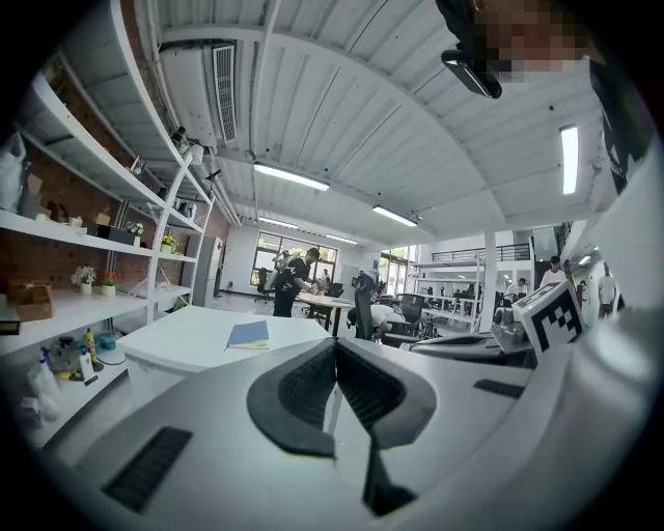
1. For the log: distance between the white table seen at (197,341) and the blue-covered notebook seen at (249,335)?
[1] 0.19 metres [2] 0.30 metres
[1] 0.19 metres
2. Depth to the white table seen at (197,341), please.
[1] 0.07 metres [2] 0.40 metres [3] 0.12 metres [4] 0.22 metres
[2] 0.40 metres
3. Going by depth from the camera, is the blue-covered notebook seen at (249,335) the nearer one relative to the spot at pixel (377,169)?
[1] Yes [2] No
[1] Yes
4. Pick the nearer of the spot at pixel (297,195) and the spot at pixel (188,242).
[1] the spot at pixel (297,195) [2] the spot at pixel (188,242)
[2] the spot at pixel (188,242)
5. Along the viewing direction, how far away is the spot at pixel (404,230)?
[1] 4.44 metres [2] 13.98 metres [3] 2.50 metres [4] 7.88 metres
[1] 4.44 metres
6. does the spot at pixel (340,246) sit further than 9.6 metres away from the lens
[1] No [2] Yes
[1] No
7. Is distance camera to the spot at pixel (193,270) smaller than 0.7 metres?
[1] Yes [2] No
[2] No
